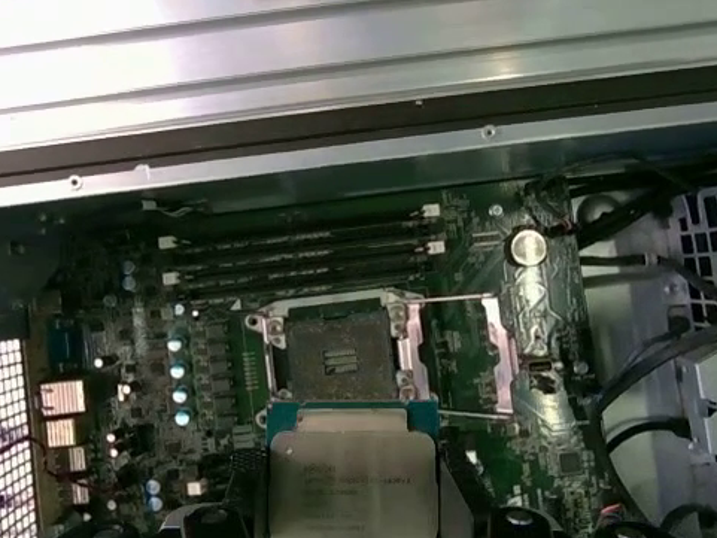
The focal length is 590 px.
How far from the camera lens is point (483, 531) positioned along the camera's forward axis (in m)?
0.114

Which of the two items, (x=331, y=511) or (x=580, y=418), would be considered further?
(x=580, y=418)

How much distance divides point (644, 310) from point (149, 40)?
34.6 cm

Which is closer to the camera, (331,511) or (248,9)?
(331,511)

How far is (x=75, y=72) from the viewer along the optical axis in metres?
0.358

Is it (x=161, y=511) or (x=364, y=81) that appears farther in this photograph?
(x=364, y=81)

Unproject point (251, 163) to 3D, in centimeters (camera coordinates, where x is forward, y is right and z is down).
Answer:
(19.0, -3.5, -3.5)

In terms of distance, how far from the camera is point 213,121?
36.1 cm

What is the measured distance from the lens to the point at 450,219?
0.344m

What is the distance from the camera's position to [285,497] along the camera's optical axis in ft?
0.505

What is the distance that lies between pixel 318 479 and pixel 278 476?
0.010 meters

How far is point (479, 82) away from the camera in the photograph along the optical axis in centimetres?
36.9

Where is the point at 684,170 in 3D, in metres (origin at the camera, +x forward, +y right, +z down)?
(0.345, 0.185, -0.056)

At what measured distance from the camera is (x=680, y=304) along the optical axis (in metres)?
0.360

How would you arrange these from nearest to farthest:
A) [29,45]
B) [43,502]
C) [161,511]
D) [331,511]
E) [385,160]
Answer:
1. [331,511]
2. [385,160]
3. [43,502]
4. [161,511]
5. [29,45]

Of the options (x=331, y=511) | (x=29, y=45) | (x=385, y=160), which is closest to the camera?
(x=331, y=511)

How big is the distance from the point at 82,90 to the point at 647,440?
404mm

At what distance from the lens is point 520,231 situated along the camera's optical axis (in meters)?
0.343

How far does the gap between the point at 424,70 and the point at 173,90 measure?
0.158 meters

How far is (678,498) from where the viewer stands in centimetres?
36.2

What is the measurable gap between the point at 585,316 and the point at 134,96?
30.2 centimetres

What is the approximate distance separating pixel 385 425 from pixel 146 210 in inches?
7.88

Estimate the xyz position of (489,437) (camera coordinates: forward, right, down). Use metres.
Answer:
(0.343, 0.073, 0.095)
